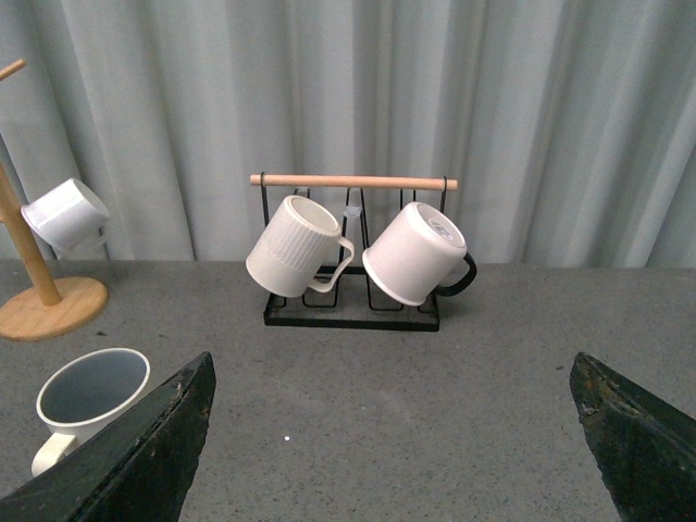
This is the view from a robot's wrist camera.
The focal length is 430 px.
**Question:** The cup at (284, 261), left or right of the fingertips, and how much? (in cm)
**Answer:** Roughly 8.2 centimeters left for the cup at (284, 261).

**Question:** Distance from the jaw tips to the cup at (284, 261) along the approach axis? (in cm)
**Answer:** Around 34.9 centimeters forward.

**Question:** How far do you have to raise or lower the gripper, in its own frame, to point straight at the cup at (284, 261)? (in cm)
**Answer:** It's 17.0 centimeters down in the gripper's frame.

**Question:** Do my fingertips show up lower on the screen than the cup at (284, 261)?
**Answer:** Yes.

